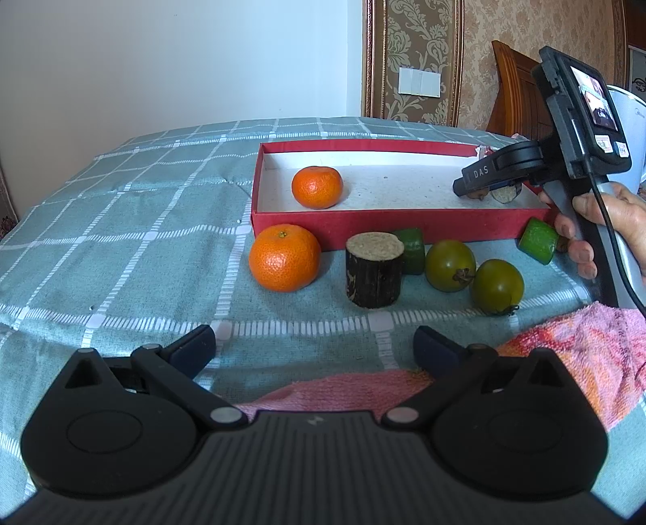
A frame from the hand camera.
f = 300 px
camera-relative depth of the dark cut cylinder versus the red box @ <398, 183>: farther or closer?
closer

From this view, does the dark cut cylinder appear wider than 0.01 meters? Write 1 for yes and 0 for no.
1

